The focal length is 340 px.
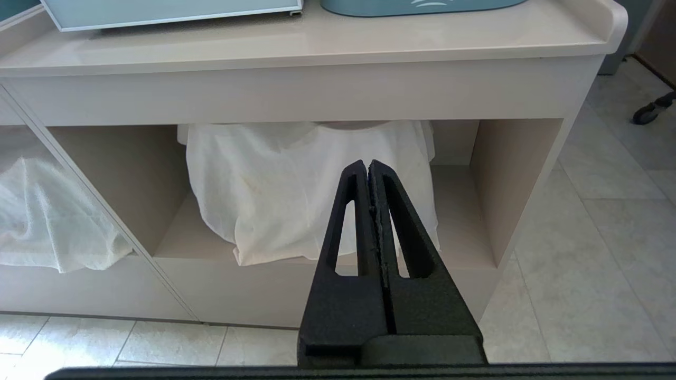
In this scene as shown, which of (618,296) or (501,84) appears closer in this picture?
(501,84)

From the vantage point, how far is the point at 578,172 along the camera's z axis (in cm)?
148.6

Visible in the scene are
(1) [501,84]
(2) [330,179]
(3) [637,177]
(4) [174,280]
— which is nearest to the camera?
(1) [501,84]

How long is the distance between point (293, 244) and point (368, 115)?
410mm

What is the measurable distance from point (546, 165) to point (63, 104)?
75.5 cm

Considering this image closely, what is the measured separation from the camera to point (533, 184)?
0.578 m

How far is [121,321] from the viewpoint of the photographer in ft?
3.770

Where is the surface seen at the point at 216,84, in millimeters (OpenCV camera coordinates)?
(-171, -144, 473)

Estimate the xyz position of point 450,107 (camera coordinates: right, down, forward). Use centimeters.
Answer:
(15.0, -11.1, 46.9)

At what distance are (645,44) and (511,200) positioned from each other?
2.280 metres

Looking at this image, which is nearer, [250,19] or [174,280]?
[250,19]

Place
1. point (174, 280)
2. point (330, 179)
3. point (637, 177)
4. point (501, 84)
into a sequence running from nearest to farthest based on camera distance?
point (501, 84), point (330, 179), point (174, 280), point (637, 177)

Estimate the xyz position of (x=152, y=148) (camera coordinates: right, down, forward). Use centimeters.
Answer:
(-46.1, -10.1, 83.7)

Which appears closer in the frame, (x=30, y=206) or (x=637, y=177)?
(x=30, y=206)

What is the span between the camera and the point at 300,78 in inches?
17.86

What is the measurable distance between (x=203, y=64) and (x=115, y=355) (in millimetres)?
1079

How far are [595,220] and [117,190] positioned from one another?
1.587 m

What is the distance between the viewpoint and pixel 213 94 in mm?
484

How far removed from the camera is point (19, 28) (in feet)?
1.743

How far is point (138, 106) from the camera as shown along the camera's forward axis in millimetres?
510

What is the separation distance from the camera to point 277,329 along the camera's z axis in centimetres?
109.3

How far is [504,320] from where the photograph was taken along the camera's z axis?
1.115 m

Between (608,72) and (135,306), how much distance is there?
100.39 inches
